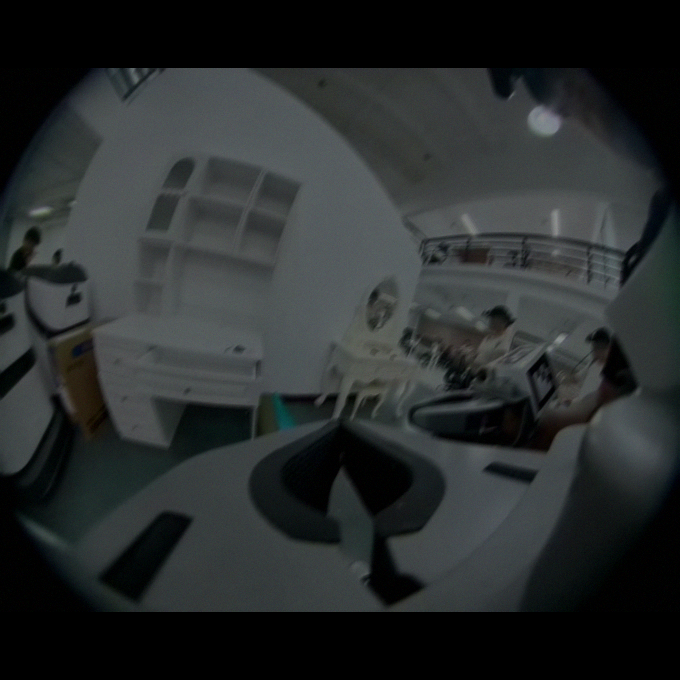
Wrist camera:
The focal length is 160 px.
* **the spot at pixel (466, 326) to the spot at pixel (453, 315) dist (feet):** 2.1
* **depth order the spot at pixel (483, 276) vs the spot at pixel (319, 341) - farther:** spot at pixel (483, 276)
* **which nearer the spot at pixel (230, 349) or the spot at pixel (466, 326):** spot at pixel (230, 349)
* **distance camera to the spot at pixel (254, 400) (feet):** 2.1
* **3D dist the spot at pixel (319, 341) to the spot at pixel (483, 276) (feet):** 12.3
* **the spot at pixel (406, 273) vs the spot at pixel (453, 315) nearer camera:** spot at pixel (406, 273)
